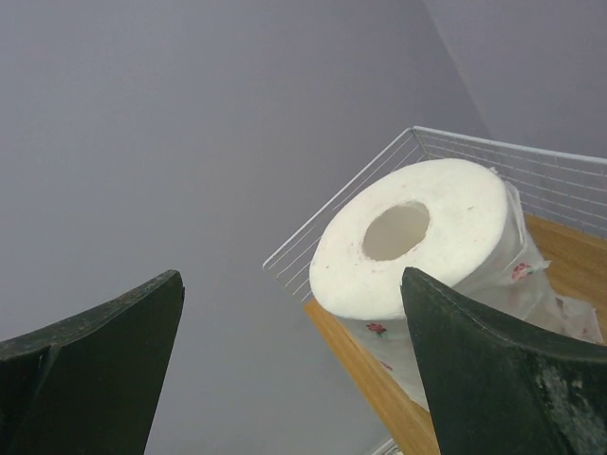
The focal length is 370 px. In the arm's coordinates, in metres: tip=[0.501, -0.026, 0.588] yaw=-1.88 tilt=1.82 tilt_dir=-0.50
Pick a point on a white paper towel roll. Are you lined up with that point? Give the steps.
White paper towel roll: at (441, 217)
Where the gripper would land if lowered vertically: (344, 332)
Error right in the picture ~ 0.061 m
Error up in the picture ~ 0.034 m
Picture right, in the arm's axes = (cos(yaw), sin(yaw)) = (cos(-1.88), sin(-1.88)) = (-0.304, -0.953)
Picture up, in the arm's axes = (-sin(yaw), cos(yaw)) = (0.953, -0.304)
Move = error right * picture right + error up * picture up = 0.061 * (-0.304, -0.953) + 0.034 * (0.953, -0.304) = (0.014, -0.068) m
Goal = tip + move = (0.501, -0.026) + (0.014, -0.068) = (0.515, -0.094) m
Length of the move = sqrt(0.014**2 + (-0.068)**2) = 0.069 m
Lined up (within 0.02 m)? 0.069 >= 0.02, so no
